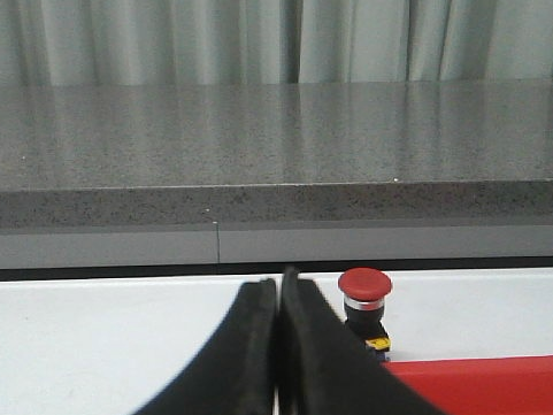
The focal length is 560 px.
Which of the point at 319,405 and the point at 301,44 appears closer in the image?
the point at 319,405

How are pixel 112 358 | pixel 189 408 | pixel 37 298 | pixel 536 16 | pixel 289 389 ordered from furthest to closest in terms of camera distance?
pixel 536 16
pixel 37 298
pixel 112 358
pixel 289 389
pixel 189 408

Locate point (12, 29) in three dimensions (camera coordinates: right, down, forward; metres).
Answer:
(-0.489, -0.330, 1.040)

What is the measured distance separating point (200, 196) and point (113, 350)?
16.1 cm

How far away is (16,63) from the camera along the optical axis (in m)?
1.067

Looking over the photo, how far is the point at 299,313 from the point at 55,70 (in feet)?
3.489

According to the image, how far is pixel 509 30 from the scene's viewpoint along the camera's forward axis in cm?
100.5

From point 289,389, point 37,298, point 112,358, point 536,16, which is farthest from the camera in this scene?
point 536,16

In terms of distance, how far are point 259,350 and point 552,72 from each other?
43.24 inches

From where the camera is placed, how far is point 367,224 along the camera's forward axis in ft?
1.862

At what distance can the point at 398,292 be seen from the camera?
540 millimetres

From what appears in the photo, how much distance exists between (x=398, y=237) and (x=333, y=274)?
0.248ft

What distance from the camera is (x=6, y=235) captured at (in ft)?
1.843

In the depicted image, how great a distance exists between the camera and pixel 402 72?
1.041m

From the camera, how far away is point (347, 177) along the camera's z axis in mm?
557

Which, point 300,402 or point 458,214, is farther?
point 458,214

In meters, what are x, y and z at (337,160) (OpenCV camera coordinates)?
(0.066, -0.051, 0.610)

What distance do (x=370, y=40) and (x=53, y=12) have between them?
570mm

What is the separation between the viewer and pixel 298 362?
8.9 centimetres

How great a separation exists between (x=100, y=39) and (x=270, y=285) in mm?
1037

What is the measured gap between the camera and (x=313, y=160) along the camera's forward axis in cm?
61.2

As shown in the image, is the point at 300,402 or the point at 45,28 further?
the point at 45,28

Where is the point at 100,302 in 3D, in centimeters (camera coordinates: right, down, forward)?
(-16.5, 8.9, 53.4)
